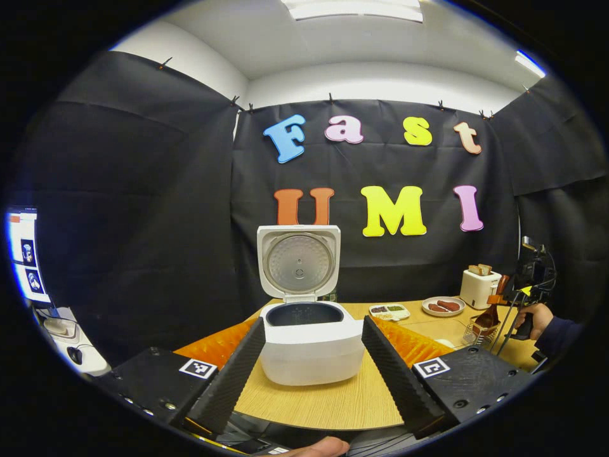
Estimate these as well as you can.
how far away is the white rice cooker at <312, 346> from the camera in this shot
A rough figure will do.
~294 millimetres
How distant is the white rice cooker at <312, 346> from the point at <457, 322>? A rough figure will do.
~626 millimetres
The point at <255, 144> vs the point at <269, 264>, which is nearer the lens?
The point at <269, 264>
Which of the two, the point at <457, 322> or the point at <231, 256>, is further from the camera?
The point at <231, 256>
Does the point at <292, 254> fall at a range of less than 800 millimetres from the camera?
Yes
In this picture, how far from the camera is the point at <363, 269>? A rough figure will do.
~1010 millimetres
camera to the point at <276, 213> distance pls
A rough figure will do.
~1122 millimetres
